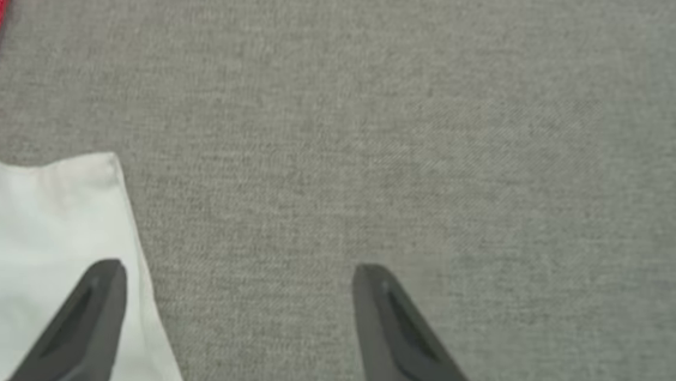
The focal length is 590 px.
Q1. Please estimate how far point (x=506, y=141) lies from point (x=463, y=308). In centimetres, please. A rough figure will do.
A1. about 6 cm

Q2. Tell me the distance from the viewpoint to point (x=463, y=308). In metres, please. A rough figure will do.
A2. about 0.16 m

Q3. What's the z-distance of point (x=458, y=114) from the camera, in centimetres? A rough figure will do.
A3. about 19 cm

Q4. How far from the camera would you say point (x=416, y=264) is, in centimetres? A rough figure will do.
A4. about 17 cm

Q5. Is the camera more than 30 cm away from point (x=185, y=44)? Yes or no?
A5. no

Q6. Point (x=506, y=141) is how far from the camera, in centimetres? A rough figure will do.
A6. about 19 cm

